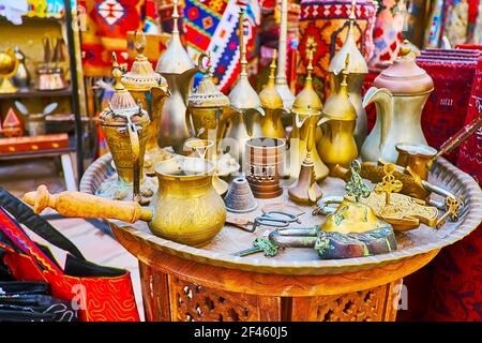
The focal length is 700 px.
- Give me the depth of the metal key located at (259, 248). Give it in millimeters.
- 948 mm
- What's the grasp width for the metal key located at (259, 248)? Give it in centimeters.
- 2.5 cm
